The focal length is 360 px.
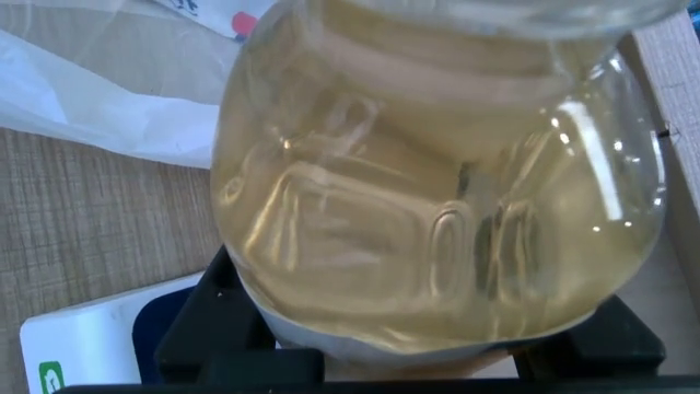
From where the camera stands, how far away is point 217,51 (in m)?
0.254

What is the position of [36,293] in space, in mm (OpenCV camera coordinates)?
(-129, 41, 146)

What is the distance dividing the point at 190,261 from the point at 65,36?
0.131 metres

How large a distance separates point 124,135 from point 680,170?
11.53 inches

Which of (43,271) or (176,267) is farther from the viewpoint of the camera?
(176,267)

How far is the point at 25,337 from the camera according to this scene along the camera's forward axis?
134 mm

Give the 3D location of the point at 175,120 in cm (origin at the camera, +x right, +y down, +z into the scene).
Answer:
(-7.0, -3.0, 14.3)

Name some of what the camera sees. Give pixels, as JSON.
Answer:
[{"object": "bottle", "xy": [569, 120]}]

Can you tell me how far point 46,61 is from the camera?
0.346ft

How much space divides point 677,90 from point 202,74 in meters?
0.296

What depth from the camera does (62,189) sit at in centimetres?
16.3

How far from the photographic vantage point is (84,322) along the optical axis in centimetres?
11.7

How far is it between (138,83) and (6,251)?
0.345 ft

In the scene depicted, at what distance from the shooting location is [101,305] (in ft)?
0.386

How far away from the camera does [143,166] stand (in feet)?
0.642

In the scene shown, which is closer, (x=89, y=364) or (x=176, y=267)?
(x=89, y=364)

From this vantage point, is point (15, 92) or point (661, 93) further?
point (661, 93)

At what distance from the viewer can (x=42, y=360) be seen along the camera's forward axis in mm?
128
